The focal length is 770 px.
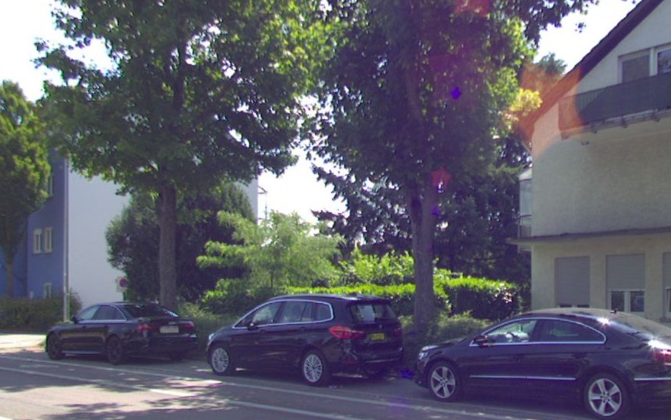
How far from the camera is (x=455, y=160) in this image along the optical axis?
1581 centimetres

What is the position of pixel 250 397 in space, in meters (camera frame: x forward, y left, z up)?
(12.20, 1.34, -2.89)

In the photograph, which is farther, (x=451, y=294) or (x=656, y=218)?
(x=451, y=294)

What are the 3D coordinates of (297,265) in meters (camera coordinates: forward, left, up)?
(27.18, 1.29, -1.91)

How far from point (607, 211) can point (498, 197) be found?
17.5 meters

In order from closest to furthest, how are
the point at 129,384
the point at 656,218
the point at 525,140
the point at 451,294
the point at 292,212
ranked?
the point at 129,384 < the point at 656,218 < the point at 451,294 < the point at 525,140 < the point at 292,212

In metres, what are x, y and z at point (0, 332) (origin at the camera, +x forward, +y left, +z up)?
(36.16, 15.00, -5.41)

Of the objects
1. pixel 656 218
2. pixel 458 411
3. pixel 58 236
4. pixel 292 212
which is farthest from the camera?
pixel 58 236

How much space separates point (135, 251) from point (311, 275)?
666cm

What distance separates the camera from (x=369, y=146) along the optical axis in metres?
15.3

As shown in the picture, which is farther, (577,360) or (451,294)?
(451,294)

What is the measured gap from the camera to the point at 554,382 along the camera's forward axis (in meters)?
10.1

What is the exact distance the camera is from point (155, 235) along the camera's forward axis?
93.8 feet

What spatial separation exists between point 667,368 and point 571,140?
13093 mm

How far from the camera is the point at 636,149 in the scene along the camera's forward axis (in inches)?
806

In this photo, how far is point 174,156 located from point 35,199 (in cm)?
1872

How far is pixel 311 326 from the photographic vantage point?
546 inches

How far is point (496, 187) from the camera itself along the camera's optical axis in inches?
1450

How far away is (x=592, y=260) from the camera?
21363 millimetres

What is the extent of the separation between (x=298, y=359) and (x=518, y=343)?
4557 millimetres

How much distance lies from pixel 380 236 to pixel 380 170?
25.0 metres

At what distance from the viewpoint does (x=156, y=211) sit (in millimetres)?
29250

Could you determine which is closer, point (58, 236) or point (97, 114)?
point (97, 114)
